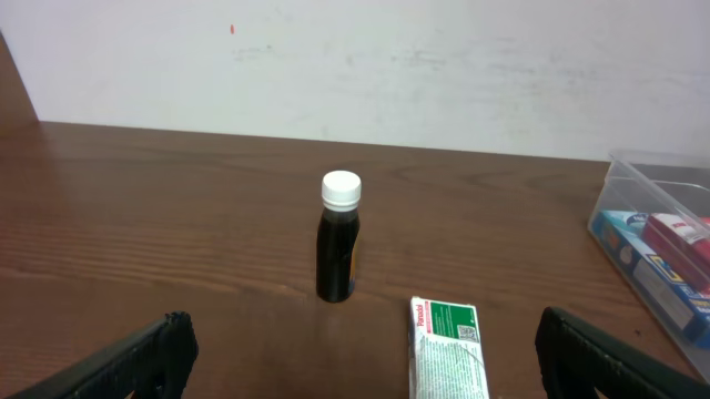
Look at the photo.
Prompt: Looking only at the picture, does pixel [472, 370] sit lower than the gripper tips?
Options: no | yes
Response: yes

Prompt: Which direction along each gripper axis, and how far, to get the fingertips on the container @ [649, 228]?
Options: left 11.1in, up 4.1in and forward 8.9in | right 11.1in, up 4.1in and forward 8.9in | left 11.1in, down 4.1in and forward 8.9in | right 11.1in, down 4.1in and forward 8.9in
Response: right 11.1in, down 4.1in and forward 8.9in

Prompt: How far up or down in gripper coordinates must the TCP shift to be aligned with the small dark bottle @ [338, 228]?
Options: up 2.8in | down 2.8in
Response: down 2.8in

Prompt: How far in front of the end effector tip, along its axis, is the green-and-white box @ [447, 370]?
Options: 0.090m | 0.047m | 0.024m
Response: 0.090m

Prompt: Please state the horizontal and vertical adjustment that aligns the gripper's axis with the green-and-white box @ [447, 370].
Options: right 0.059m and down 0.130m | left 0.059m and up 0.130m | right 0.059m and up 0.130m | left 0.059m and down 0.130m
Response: right 0.059m and down 0.130m

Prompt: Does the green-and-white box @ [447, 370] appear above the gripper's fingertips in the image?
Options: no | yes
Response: no

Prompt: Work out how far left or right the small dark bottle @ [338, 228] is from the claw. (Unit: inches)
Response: Left 0.6in.

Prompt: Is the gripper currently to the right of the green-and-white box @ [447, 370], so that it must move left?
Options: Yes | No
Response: No

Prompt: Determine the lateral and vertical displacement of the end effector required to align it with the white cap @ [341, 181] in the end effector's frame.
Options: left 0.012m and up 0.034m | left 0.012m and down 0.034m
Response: left 0.012m and down 0.034m

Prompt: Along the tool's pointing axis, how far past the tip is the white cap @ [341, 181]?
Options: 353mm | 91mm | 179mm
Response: 179mm

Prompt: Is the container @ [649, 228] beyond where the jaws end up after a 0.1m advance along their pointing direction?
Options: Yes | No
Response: Yes

